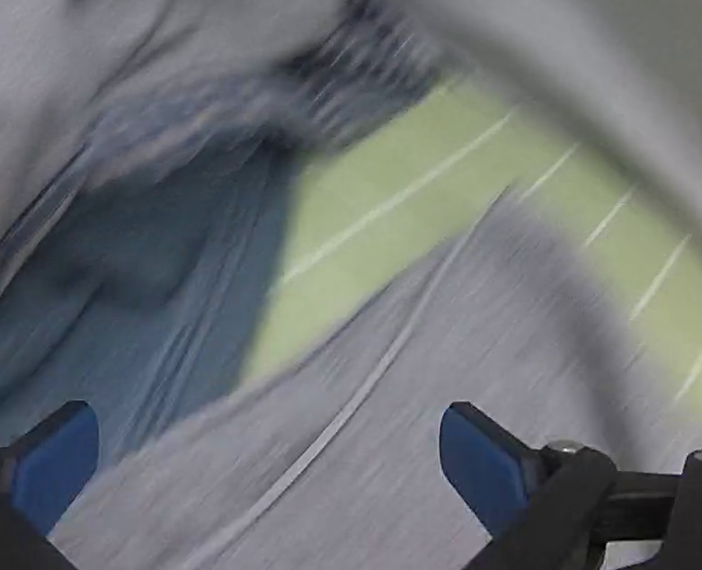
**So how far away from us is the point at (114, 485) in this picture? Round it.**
roughly 19 cm

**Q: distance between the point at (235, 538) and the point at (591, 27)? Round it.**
roughly 28 cm

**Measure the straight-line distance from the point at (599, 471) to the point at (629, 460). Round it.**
roughly 16 cm

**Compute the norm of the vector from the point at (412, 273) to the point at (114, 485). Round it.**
roughly 14 cm

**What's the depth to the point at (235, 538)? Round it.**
roughly 20 cm

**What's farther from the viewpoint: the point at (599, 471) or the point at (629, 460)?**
the point at (629, 460)

